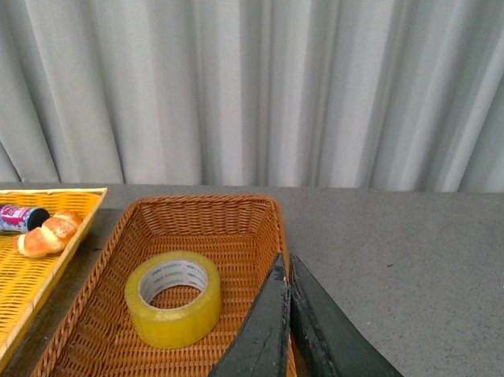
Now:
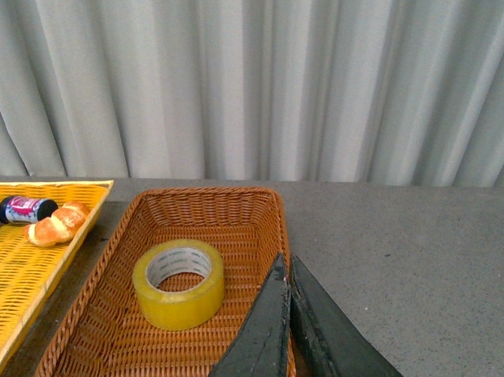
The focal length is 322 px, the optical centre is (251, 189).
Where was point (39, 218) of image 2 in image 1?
[29, 228]
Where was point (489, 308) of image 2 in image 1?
[497, 322]
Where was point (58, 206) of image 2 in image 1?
[49, 215]
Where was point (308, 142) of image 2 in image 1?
[307, 147]
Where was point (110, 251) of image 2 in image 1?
[102, 264]
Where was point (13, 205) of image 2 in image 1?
[2, 214]
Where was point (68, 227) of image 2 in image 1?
[59, 238]
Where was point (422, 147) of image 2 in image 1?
[424, 152]
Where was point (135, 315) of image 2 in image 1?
[127, 332]
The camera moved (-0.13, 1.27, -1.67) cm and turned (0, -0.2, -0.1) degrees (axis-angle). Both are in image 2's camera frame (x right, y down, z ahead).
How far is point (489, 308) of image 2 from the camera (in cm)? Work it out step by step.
Match in image 1: (497, 322)
Lens distortion: small
Corrected for the turn = (497, 322) rotated by (0, 0.2, 0.1) degrees = (499, 323)
Shift in y = 323 − 308 = 15 px
Pixels from centre = 323 − 189 = 134 px
Depth = (focal length × move down − pixels from centre × move ahead) / shift = (322 × 1.27 − 134 × (-1.67)) / 15 = (408.94 − (-223.78)) / 15 = 632.72 / 15 = 42.2 cm
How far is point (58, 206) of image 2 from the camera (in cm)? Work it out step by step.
Match in image 1: (49, 215)
Lens distortion: small
Corrected for the turn = (49, 215) rotated by (0, 0.2, 0.1) degrees = (51, 215)
Shift in y = 215 − 206 = 9 px, too small to triangulate
Estimated depth ≈ 59.1 cm
